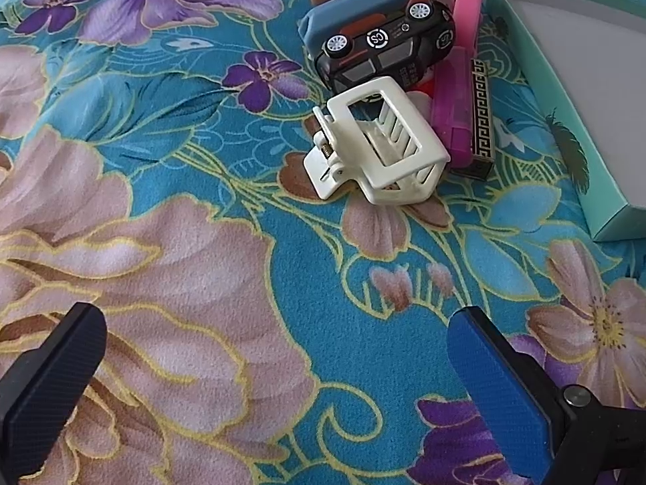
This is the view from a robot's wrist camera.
1. If a gradient fades the image to black at its bottom edge, which of the white clip @ (x=377, y=150) or the toy car @ (x=390, y=43) would be dimmed more?
the white clip
2. If the pink case @ (x=452, y=103) were nudged toward the picture's centre line, which way would it travel, left or right?
left
